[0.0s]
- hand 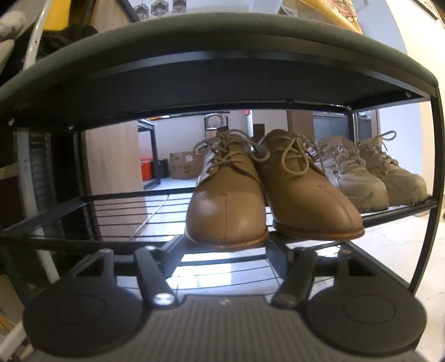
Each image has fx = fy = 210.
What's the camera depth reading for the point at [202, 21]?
5.6 inches.
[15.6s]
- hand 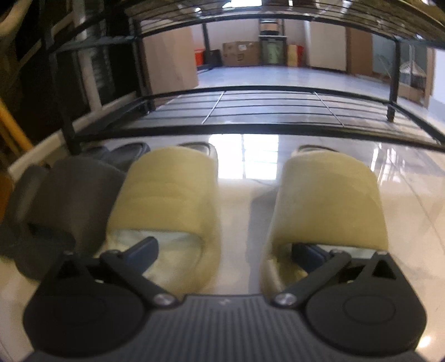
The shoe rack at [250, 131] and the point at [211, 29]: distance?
113.4 inches.
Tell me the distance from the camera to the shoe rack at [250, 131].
10.5 inches.
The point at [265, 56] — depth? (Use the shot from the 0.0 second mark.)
6.7 inches.
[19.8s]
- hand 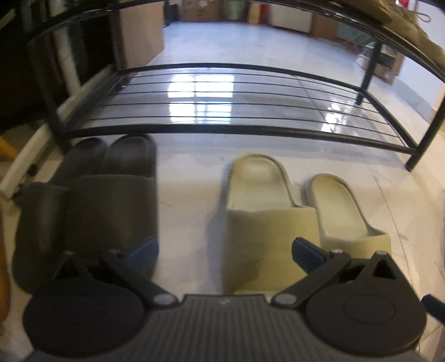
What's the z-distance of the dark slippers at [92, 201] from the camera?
7.5 inches.
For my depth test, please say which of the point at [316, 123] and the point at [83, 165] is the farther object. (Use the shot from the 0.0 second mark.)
The point at [316, 123].
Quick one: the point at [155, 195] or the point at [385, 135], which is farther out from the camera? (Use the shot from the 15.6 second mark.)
The point at [385, 135].
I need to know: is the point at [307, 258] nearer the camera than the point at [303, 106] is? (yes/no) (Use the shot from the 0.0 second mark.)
Yes.
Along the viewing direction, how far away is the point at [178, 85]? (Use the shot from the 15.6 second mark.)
30.5 inches.
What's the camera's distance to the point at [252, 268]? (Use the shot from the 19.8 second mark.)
7.0 inches.
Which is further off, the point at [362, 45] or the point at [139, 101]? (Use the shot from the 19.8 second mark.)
The point at [362, 45].
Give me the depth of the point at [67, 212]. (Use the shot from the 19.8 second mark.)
7.4 inches.
